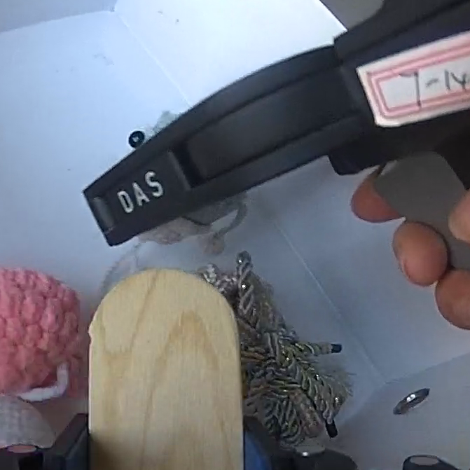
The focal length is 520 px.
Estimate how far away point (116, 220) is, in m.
0.133
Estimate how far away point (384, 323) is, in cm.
25.7
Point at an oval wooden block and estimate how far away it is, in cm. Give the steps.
Location: (166, 377)
Edge pixels: (90, 421), (241, 420)
Size in the image = sqrt((241 - 90)**2 + (421 - 420)**2) = 151 px
True size ~ 4.1 cm
Distance = focal length * true size / size in the image = 520 * 4.1 / 151 = 14.1 cm
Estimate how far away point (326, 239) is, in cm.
26.7
